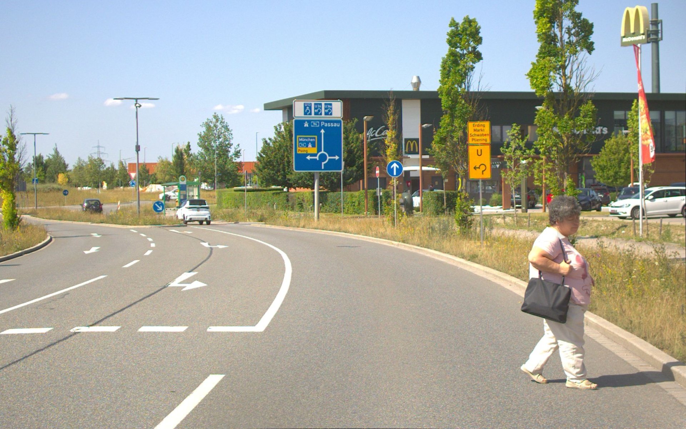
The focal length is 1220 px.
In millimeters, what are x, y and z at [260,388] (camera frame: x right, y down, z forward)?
(-622, 1375, 9486)

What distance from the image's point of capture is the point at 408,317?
1503 cm

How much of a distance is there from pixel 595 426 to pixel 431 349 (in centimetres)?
385

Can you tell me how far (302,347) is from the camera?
12241 millimetres

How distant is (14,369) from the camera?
10.6m

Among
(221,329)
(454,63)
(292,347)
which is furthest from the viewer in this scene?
(454,63)

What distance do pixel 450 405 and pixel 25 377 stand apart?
3.70 metres

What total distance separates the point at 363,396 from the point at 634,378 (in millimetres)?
2471

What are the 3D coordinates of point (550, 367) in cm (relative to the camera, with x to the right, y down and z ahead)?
(166, 123, 967)

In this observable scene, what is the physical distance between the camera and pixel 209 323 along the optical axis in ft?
46.9

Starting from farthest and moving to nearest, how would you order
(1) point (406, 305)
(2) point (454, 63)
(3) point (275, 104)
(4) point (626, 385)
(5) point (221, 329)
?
1. (3) point (275, 104)
2. (2) point (454, 63)
3. (1) point (406, 305)
4. (5) point (221, 329)
5. (4) point (626, 385)

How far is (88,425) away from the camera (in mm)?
8066

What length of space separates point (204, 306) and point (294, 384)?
666 centimetres

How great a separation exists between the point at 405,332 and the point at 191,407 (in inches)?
199

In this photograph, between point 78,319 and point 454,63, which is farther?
point 454,63

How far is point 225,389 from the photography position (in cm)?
951

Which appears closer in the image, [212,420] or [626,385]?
[212,420]

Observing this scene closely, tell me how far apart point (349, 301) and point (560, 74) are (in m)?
8.10

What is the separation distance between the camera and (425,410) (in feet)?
28.3

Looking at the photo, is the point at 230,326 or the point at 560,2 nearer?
the point at 230,326

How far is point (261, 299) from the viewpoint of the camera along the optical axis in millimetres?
17398

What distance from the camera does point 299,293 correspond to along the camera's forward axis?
1843 centimetres

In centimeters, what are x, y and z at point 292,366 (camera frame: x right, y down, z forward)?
(-43, 136, 1074)
